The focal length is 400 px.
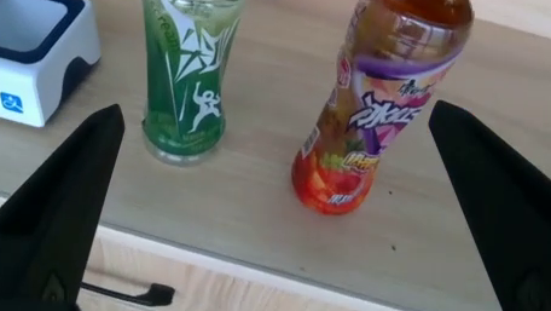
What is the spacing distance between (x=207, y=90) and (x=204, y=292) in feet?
0.55

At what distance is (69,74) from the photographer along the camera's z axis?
1.086 ft

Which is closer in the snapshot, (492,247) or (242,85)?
(492,247)

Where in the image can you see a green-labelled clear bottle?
(192, 35)

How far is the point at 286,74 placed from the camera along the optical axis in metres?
0.44

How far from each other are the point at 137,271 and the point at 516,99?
0.47 meters

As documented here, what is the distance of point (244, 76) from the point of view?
42.6 centimetres

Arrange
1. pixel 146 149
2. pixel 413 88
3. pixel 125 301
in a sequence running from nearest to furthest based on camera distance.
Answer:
pixel 413 88, pixel 146 149, pixel 125 301

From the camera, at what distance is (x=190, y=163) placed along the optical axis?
32.5cm

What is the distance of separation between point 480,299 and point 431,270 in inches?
1.56

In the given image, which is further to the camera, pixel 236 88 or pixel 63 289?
pixel 236 88

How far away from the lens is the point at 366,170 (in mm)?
285

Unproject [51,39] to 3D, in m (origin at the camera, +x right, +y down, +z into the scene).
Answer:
(-0.182, -0.094, 0.307)

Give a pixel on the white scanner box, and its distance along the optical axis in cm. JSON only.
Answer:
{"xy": [10, 51], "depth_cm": 29.0}

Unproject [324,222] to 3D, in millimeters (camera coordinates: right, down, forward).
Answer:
(39, 54, 334)

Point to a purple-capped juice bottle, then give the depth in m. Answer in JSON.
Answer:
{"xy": [386, 84], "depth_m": 0.217}

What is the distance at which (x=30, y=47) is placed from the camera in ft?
0.99

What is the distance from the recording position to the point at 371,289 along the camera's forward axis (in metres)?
0.31

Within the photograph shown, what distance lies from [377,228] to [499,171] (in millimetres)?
253

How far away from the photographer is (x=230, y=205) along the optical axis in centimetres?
32.6
